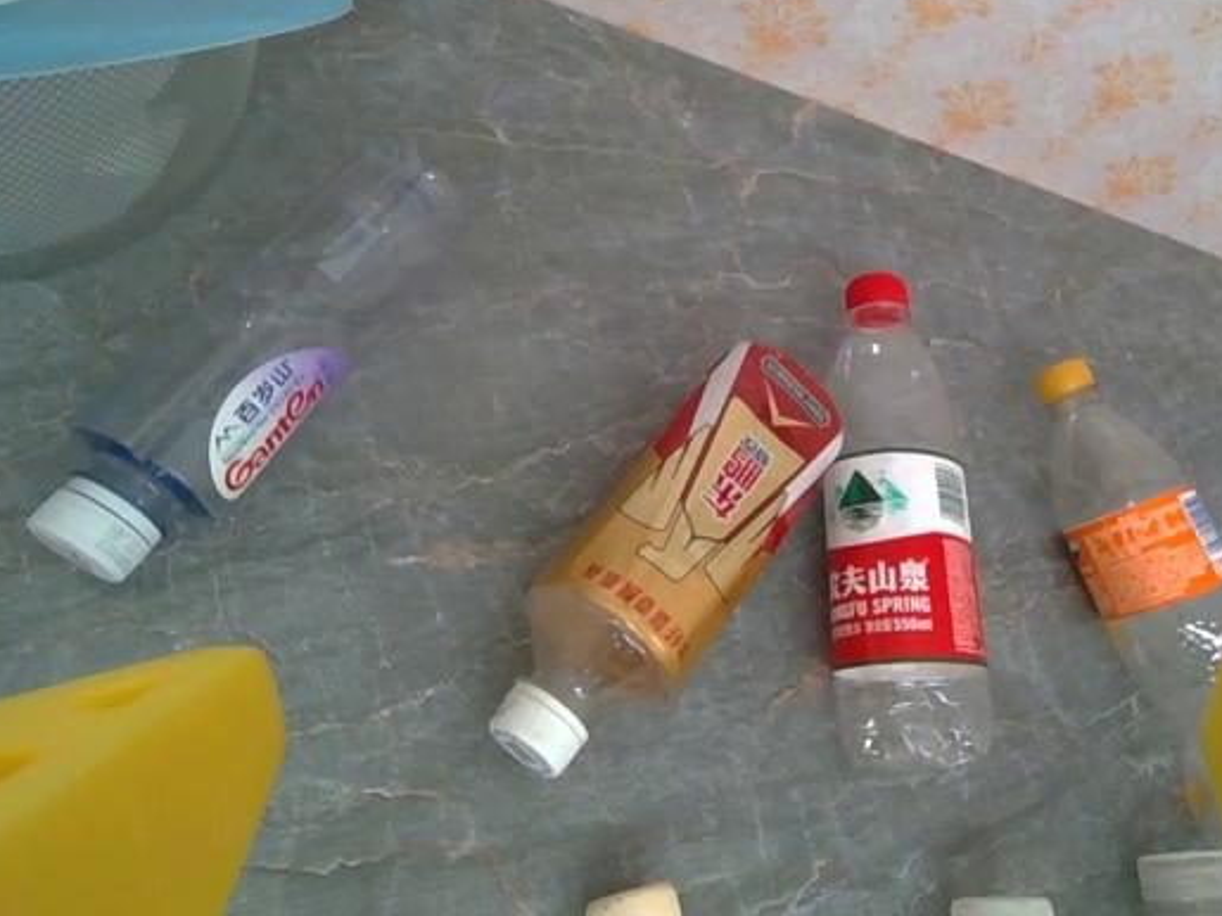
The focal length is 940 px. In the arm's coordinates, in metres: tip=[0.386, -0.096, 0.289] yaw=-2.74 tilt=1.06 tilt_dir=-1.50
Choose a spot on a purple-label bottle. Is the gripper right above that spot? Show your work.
Purple-label bottle: pixel (243, 406)
Going straight down, the gripper lands at: (336, 819)
Offset right in the image ~ -0.058 m
Offset up in the image ~ 0.115 m
Image right, in the arm's axes = (cos(yaw), sin(yaw)) = (cos(-2.74), sin(-2.74)) = (-0.920, -0.391)
Image up, in the arm's axes = (-sin(yaw), cos(yaw)) = (0.391, -0.920)
Move = offset right * image right + offset up * image up = -0.058 * (-0.920, -0.391) + 0.115 * (0.391, -0.920) = (0.098, -0.083) m
New position = tip + move = (0.386, -0.096) + (0.098, -0.083) = (0.484, -0.179) m
Distance to move = sqrt(0.098**2 + (-0.083)**2) = 0.128 m
Lined up (within 0.02 m)? 0.128 >= 0.02, so no
